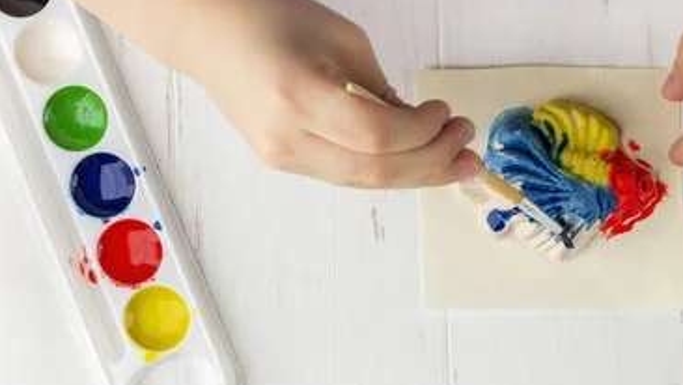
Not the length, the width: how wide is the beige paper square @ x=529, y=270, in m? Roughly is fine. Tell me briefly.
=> From the image, the width of the beige paper square @ x=529, y=270 is estimated at 0.12 m.
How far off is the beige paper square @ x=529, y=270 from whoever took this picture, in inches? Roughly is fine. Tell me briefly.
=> The camera sees the beige paper square @ x=529, y=270 at a depth of 21 in.
